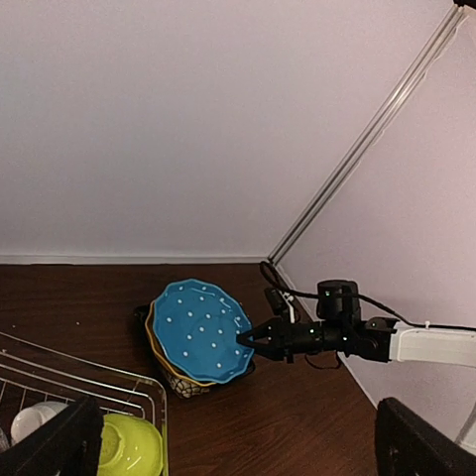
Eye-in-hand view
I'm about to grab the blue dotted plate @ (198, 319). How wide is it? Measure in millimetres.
Around 196 millimetres across.
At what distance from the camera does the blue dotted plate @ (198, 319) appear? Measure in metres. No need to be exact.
0.59 metres from the camera.
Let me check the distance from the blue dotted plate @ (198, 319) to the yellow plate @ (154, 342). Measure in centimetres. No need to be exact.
Around 11 centimetres.
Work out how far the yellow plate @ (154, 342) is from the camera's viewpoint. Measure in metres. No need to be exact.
0.51 metres, roughly.
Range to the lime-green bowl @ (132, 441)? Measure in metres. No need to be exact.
Approximately 0.32 metres.
